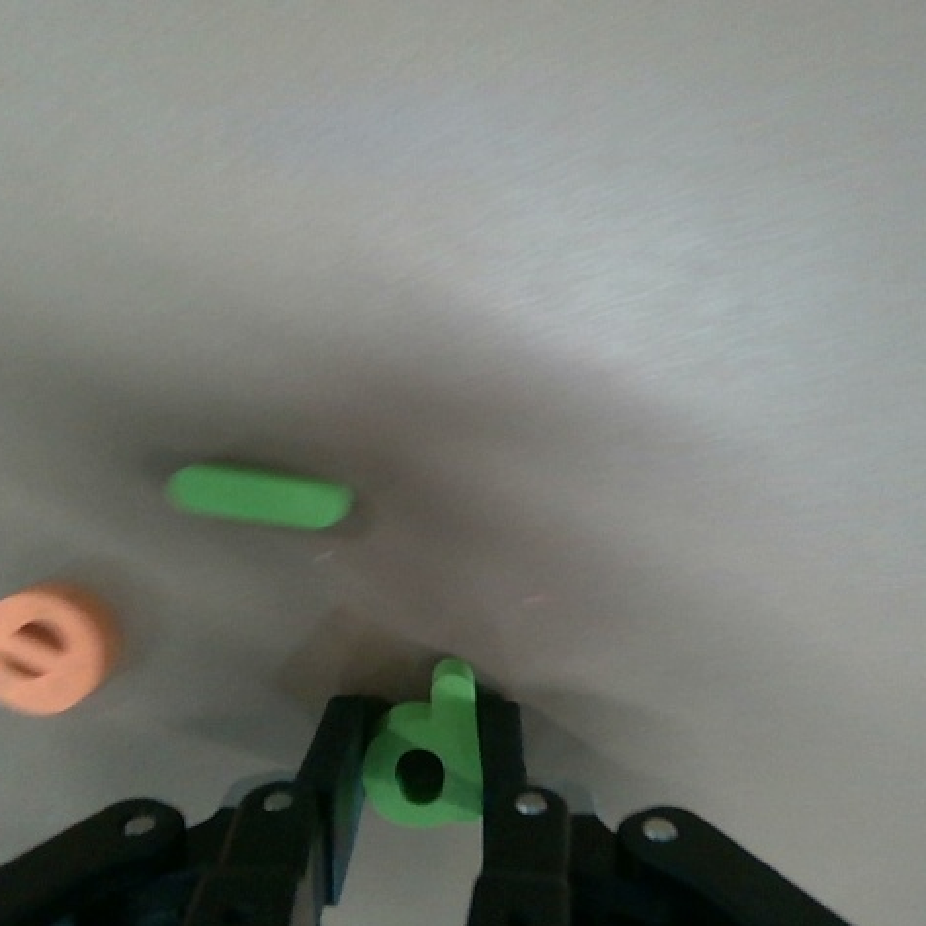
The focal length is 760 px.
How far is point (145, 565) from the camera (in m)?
0.155
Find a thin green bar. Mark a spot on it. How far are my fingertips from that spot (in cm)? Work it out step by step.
Where the fingertips would meet: pixel (427, 747), depth ≈ 16.4 cm
Thin green bar: pixel (258, 495), depth ≈ 14.6 cm
Ahead = object depth − fingertip depth = 14.6 − 16.4 = -1.8 cm
Right of the fingertips ≈ -3.1 cm
Down from the fingertips ≈ -5.5 cm
Total distance = √(ahead² + right² + down²) = √((-1.8)² + (-3.1)² + (-5.5)²) = 6.6 cm
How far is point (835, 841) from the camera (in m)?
0.163
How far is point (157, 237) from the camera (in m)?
0.146
